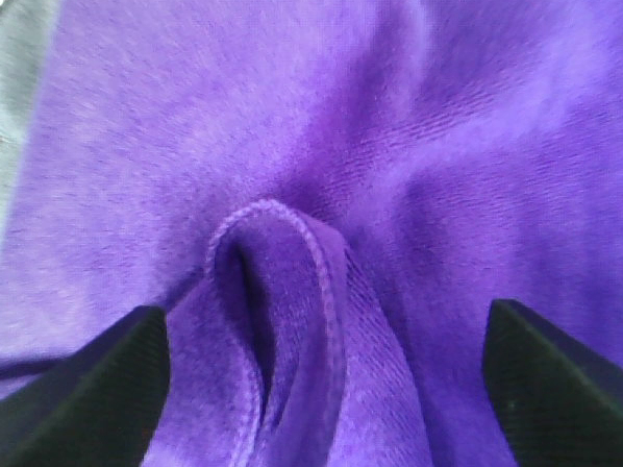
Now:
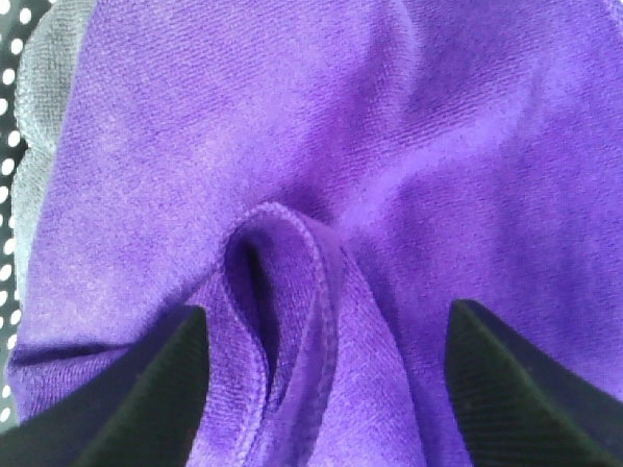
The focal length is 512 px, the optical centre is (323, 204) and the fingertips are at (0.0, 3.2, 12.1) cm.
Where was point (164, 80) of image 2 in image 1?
[147, 63]
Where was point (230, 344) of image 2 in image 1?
[220, 358]
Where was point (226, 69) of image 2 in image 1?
[218, 51]
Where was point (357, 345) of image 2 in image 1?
[363, 360]
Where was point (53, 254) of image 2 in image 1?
[21, 258]
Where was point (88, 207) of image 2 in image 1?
[60, 205]
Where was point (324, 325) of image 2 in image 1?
[329, 341]
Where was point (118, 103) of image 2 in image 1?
[95, 88]
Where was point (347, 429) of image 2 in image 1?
[351, 456]
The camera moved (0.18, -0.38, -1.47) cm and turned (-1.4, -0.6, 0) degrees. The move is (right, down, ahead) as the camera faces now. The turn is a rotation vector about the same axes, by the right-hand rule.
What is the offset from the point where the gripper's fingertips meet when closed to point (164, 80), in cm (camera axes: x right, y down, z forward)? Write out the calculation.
In image 1: (147, 63)
Lens distortion: small
Without the rotation = (147, 63) rotated by (1.4, 0.6, 0) degrees = (152, 50)
Disparity in y = 50 - 80 = -30 px
Pixels from centre = 50 - 204 = -154 px
Depth = (focal length × move down - pixels from centre × move ahead) / disparity = (512 × (-0.38) - (-154) × (-1.47)) / (-30) = (-194.56 - 226.38) / (-30) = -420.94 / (-30) = 14.0 cm
Right of the camera = (x - centre x) × depth / focal length = (164 - 323) × 14.0 / 512 = -4.3 cm
Down from the camera = (y - centre y) × depth / focal length = (80 - 204) × 14.0 / 512 = -3.4 cm
From the fingertips = (right, down, depth) - fingertips = (-4.3, -3.4, 14.0) - (0.0, 3.2, 12.1) = (-4.3, -6.6, 1.9) cm
Would the fingertips close on that exact spot? no
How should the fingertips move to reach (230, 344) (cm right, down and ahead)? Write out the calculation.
In image 1: (220, 358)
Lens distortion: small
Without the rotation = (220, 358) rotated by (1.4, 0.6, 0) degrees = (226, 344)
Disparity in x = 226 - 230 = -4 px, too small to triangulate
Depth by eye ≈ 14.7 cm
Right of the camera = (x - centre x) × depth / focal length = (230 - 323) × 14.7 / 512 = -2.7 cm
Down from the camera = (y - centre y) × depth / focal length = (344 - 204) × 14.7 / 512 = 4.0 cm
From the fingertips = (right, down, depth) - fingertips = (-2.7, 4.0, 14.7) - (0.0, 3.2, 12.1) = (-2.7, 0.8, 2.6) cm
Would the fingertips close on that exact spot? no
